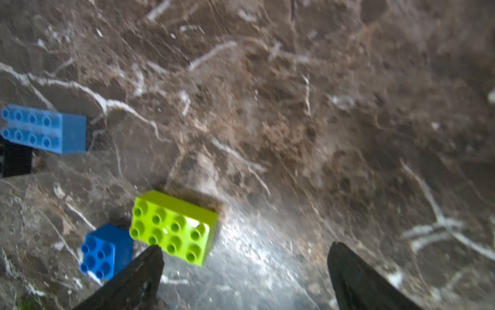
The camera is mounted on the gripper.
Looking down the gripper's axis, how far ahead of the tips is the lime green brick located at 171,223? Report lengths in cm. The lime green brick located at 171,223: 3.1 cm.
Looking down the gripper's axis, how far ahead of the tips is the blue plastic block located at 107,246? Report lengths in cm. The blue plastic block located at 107,246: 3.5 cm.
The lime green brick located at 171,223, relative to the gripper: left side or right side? I'm going with left.
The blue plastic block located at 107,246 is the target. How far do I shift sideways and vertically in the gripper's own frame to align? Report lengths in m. It's 0.119 m to the left and 0.043 m down in the gripper's frame.
